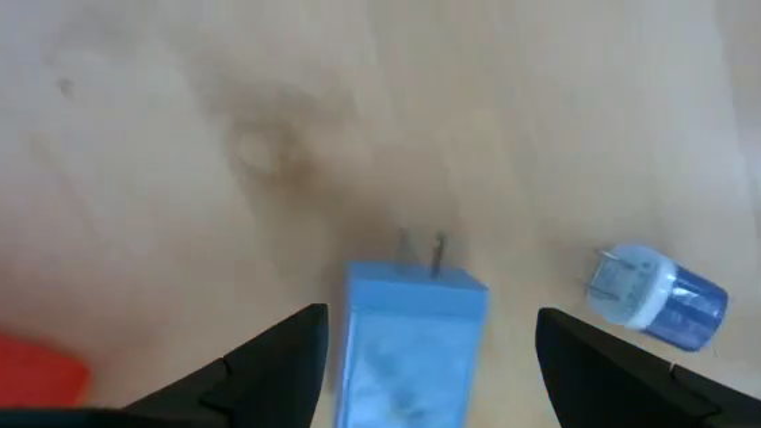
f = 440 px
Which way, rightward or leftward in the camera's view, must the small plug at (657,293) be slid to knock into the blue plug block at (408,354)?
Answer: leftward
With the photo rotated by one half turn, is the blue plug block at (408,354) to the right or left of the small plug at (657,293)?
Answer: right
